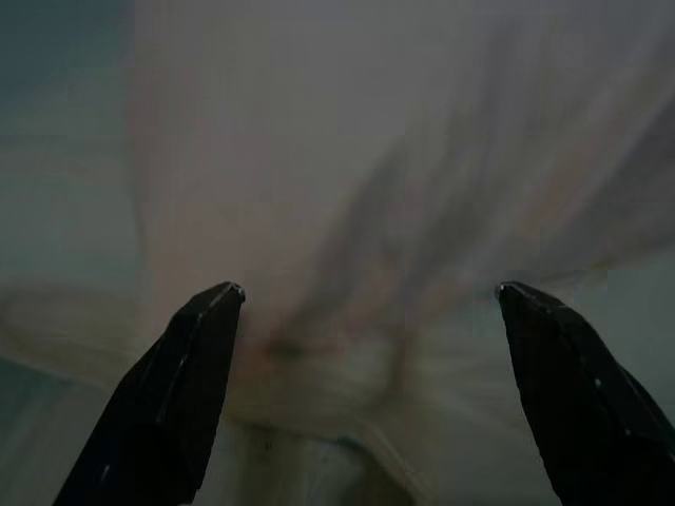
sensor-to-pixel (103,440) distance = 64 millimetres
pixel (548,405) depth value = 87 millimetres
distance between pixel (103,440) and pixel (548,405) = 82 millimetres
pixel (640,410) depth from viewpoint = 69 millimetres
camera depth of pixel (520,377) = 101 millimetres
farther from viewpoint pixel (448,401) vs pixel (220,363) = Pixel (448,401)
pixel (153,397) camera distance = 71 millimetres
